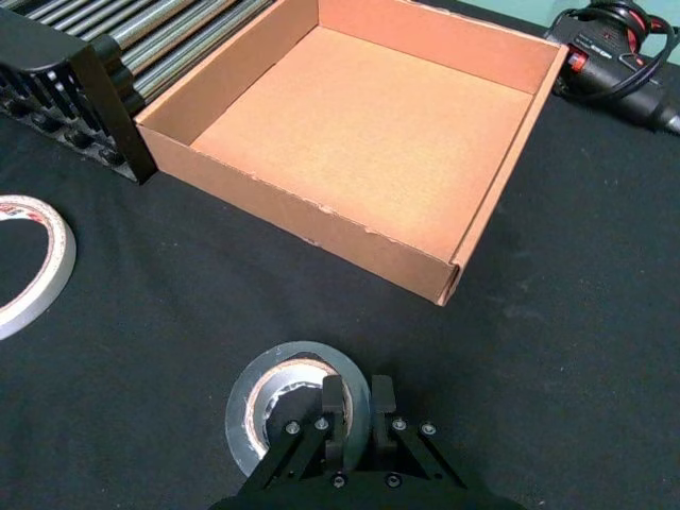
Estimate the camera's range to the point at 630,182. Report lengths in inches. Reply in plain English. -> Roughly 10.4 in from the viewpoint.
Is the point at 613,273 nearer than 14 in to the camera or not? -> yes
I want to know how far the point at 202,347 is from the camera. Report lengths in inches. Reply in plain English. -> Close to 8.1 in.
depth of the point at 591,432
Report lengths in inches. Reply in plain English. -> It's roughly 7.2 in from the lens.
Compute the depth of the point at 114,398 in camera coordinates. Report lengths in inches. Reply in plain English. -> Close to 7.6 in.
